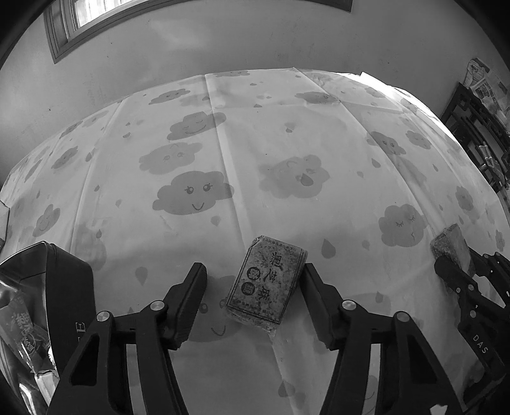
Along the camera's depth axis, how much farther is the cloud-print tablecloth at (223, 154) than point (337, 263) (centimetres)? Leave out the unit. 5.0
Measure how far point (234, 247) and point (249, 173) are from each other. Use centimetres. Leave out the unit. 6.6
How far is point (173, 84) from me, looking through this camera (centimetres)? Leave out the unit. 27.6
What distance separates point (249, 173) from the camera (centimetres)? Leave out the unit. 16.4
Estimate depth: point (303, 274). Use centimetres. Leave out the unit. 10.8
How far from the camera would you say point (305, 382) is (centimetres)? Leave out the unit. 8.8
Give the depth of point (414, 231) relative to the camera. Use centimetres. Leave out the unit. 13.8
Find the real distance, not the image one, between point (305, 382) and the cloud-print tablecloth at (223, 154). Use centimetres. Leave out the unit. 19.6
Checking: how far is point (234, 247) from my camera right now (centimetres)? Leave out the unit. 13.3
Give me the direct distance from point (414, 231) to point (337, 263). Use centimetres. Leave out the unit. 9.4
